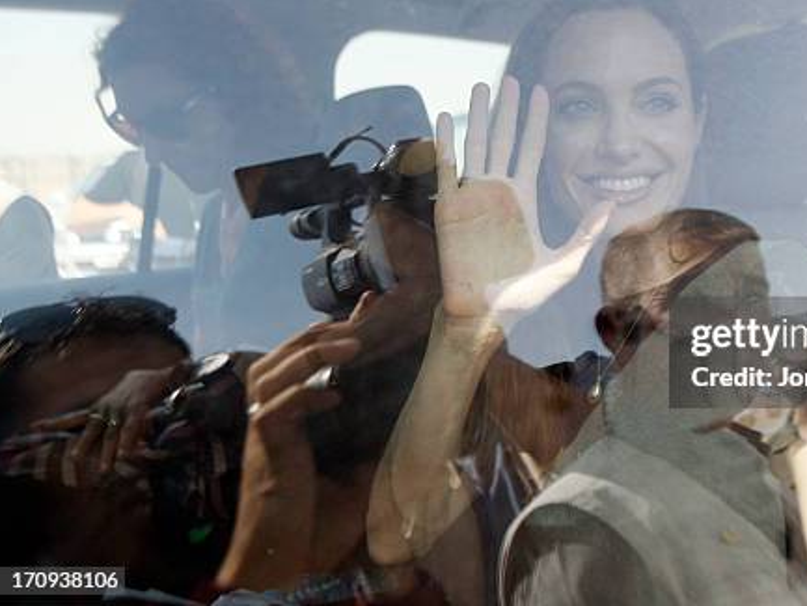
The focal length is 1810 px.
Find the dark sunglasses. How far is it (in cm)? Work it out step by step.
Pixel: (150, 120)
Edges: (103, 120), (196, 109)
Apparent size = √((196 - 103)² + (120 - 109)²) = 94 px
Actual size ≈ 14.2 cm
Distance = focal length · actual size / apparent size = 1810 · 14.2 / 94 = 273.4 cm
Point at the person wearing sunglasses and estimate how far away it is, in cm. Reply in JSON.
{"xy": [207, 137], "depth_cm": 276.8}
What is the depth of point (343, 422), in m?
2.764
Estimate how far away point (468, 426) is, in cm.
288.0
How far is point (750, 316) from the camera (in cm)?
293.0
